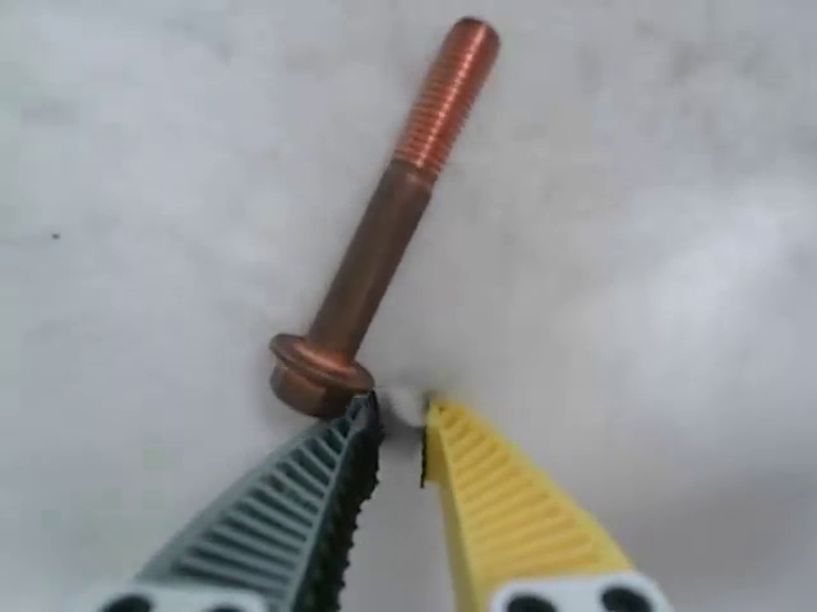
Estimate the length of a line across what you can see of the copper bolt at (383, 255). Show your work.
Real size ≈ 7.8 cm
Endpoints: (296, 408), (489, 71)
Apparent size = √((489 - 296)² + (408 - 71)²) = 388 px
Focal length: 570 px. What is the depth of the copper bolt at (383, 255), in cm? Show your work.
Depth = focal length × real size / apparent size = 570 × 7.8 / 388 = 11.5 cm
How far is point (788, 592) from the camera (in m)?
0.145
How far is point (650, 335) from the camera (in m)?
0.129
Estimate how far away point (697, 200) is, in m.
0.124
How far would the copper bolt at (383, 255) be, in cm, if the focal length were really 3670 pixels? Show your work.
Depth = focal length × real size / apparent size = 3670 × 7.8 / 388 = 73.8 cm
